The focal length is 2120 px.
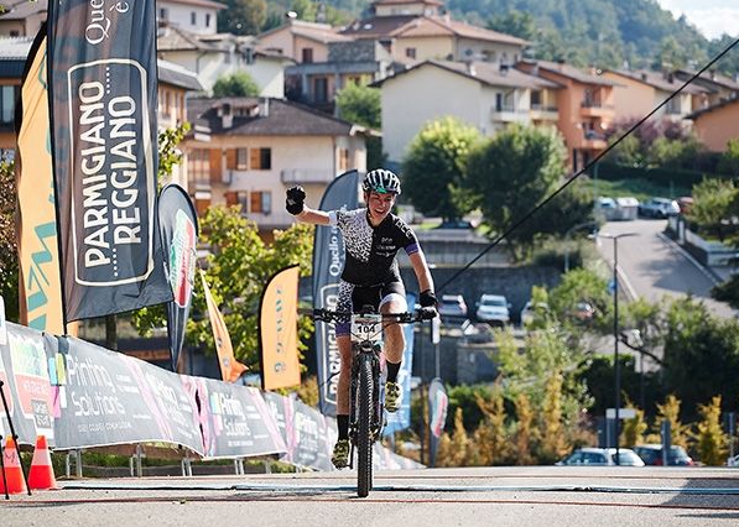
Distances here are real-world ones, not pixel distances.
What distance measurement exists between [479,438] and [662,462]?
6.45m

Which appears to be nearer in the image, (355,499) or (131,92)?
(355,499)

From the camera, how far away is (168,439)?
22.7 metres

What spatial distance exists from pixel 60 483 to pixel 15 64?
59825mm

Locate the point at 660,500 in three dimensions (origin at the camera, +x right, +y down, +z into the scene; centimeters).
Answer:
(193, 158, 1407)

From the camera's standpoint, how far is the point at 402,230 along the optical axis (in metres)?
14.8

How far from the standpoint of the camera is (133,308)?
1944cm

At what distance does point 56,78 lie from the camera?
758 inches

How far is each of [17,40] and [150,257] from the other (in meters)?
60.0

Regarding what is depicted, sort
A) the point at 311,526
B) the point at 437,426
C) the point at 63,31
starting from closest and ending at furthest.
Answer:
the point at 311,526, the point at 63,31, the point at 437,426

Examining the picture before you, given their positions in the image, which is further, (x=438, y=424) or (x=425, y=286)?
(x=438, y=424)

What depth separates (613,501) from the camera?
45.4 feet

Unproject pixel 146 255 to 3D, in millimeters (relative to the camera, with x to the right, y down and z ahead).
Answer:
(-2076, -75, 19719)

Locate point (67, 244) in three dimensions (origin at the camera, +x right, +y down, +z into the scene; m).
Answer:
(-2.77, -0.18, 19.39)

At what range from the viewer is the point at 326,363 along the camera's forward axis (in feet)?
114

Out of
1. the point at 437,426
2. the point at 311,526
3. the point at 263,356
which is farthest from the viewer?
the point at 437,426

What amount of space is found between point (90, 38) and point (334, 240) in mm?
15603

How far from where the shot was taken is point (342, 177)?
36.1 metres

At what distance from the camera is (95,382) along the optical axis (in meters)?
19.7

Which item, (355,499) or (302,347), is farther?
(302,347)

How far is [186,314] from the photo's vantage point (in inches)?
1128

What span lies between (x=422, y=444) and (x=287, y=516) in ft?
153

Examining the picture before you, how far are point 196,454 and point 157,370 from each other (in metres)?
3.49
